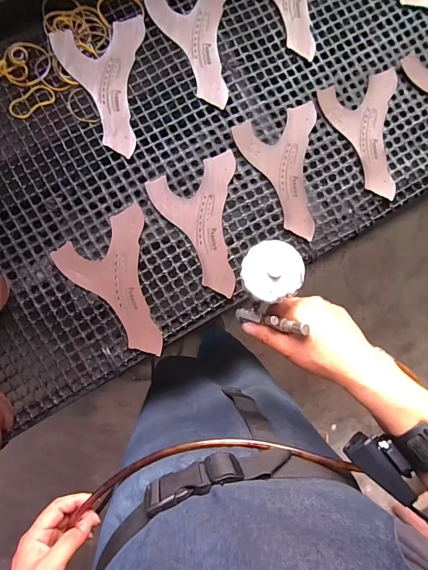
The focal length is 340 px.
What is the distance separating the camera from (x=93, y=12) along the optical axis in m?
0.555

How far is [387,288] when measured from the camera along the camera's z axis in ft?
4.290

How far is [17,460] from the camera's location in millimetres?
1225

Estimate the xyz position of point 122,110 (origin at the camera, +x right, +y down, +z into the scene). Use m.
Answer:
(-0.146, -0.276, 0.548)

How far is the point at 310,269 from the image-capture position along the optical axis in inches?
49.89

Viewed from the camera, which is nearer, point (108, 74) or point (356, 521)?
point (356, 521)

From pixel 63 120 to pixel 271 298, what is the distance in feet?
1.446

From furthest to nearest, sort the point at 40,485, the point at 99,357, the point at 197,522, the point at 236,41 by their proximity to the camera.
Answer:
the point at 40,485 → the point at 236,41 → the point at 99,357 → the point at 197,522

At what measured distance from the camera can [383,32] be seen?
1.973 ft

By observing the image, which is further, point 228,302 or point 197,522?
point 228,302

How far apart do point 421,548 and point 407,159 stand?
55.1cm

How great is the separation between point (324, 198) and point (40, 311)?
483mm

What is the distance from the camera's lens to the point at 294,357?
372 mm

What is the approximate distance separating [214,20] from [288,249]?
44.6 cm

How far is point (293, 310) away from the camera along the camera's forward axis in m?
0.378

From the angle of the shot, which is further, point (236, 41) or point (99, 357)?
point (236, 41)

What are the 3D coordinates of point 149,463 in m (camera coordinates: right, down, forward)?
(-0.068, 0.189, 0.354)

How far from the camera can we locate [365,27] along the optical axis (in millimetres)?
598

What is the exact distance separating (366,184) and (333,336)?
32.8 centimetres

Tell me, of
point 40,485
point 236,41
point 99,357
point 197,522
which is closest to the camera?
point 197,522

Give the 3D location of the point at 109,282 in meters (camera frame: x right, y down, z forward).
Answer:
(-0.160, -0.004, 0.519)

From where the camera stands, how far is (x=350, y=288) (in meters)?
1.296

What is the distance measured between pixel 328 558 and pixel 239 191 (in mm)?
476
